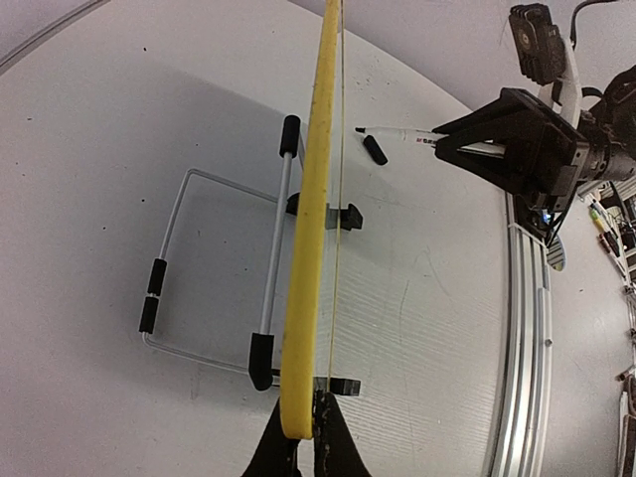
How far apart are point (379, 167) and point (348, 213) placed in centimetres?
11.7

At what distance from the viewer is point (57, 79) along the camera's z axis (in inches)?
11.10

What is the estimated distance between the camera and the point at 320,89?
0.290ft

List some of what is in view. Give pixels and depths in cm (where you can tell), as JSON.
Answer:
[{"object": "wire stand", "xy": [275, 253]}, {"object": "board", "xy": [309, 219], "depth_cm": 6.9}]

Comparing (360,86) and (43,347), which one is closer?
(43,347)

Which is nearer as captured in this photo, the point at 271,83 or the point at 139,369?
the point at 139,369

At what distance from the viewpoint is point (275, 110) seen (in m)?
0.376

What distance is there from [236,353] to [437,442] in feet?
0.702

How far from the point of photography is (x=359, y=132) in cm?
41.3

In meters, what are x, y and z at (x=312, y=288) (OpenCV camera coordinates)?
(0.001, 0.011, 0.064)

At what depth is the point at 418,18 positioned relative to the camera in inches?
19.95

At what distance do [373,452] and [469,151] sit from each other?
25.9cm

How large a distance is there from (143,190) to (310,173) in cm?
24.9

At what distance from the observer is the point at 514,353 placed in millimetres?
345

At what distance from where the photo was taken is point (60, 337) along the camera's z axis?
0.644 ft

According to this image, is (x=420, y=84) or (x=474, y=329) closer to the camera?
(x=474, y=329)

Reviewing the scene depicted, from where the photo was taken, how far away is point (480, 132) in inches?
8.28

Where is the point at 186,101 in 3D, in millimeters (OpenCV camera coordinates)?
(-134, -142, 334)
